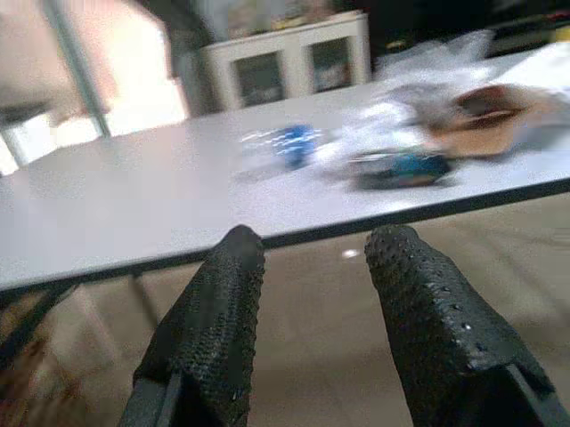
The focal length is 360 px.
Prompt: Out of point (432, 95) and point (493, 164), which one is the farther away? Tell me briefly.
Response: Of point (432, 95) and point (493, 164), the more distant from the viewpoint is point (432, 95).

